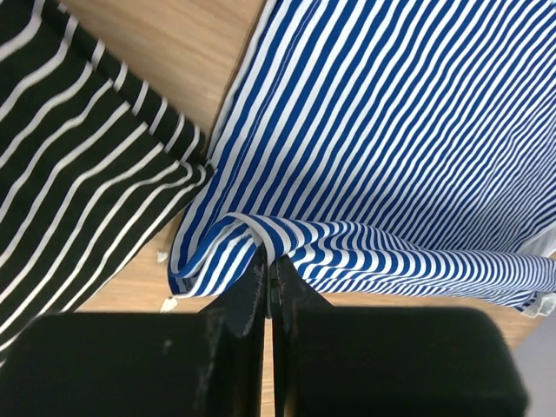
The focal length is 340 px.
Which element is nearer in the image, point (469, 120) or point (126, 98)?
point (126, 98)

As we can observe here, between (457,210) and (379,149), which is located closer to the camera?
(379,149)

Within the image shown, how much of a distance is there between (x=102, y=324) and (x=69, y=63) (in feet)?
0.358

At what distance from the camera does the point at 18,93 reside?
108 millimetres

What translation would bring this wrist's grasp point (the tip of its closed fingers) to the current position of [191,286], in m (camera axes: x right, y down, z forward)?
(-0.045, 0.023, 0.038)

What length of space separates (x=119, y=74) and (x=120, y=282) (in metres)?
0.119

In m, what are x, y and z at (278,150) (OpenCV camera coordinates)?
(0.000, -0.033, 0.191)

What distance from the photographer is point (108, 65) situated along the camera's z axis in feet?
0.397

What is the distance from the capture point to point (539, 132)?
30.0 cm

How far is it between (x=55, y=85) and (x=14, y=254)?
66 mm

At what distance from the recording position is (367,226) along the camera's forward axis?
25.0cm

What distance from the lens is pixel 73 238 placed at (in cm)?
14.3

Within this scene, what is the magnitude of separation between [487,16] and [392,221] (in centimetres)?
14.8

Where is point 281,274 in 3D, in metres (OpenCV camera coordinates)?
(0.001, 0.020, 0.105)

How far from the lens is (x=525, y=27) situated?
8.93 inches

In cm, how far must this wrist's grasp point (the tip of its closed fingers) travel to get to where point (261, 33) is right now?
10.0

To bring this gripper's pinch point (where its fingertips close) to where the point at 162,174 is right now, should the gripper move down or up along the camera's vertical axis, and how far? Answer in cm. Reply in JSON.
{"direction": "up", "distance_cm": 3.3}

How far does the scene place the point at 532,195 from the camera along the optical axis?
350mm

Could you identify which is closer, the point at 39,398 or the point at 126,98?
the point at 39,398

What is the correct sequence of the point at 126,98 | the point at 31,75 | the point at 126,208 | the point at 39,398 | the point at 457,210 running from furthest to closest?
the point at 457,210 → the point at 126,208 → the point at 126,98 → the point at 31,75 → the point at 39,398

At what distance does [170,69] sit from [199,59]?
13mm

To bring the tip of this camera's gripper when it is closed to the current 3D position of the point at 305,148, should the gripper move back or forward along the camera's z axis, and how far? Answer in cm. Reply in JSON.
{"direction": "forward", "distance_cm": 5.0}

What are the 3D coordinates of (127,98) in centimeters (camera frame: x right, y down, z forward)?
(-5.7, -4.2, 12.8)

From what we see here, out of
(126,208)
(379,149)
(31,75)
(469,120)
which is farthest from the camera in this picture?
(469,120)

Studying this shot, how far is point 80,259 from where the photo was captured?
148mm

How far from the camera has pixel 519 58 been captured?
0.791 ft

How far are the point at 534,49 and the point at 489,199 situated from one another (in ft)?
0.435
